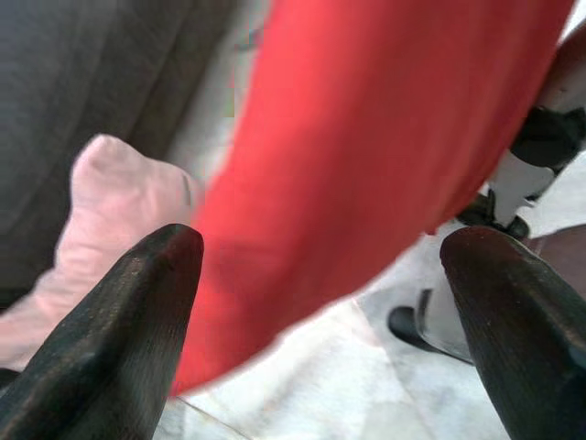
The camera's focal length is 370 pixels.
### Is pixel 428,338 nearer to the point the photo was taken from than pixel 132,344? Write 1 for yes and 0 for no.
0

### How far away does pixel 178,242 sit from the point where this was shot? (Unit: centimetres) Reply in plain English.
Pixel 178,242 sits about 8.4 cm away.

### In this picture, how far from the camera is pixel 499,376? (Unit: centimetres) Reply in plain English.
I'd say 7.3 cm.

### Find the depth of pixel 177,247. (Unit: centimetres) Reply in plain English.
Somewhere near 8.2 cm.

